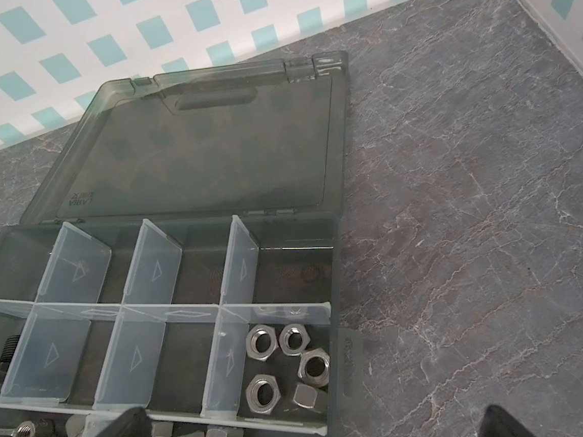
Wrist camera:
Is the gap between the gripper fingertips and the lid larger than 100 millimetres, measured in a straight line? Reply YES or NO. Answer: YES
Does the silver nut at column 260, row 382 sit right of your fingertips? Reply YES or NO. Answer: NO
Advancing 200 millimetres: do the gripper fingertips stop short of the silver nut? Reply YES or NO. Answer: NO
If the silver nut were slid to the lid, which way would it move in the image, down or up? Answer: up
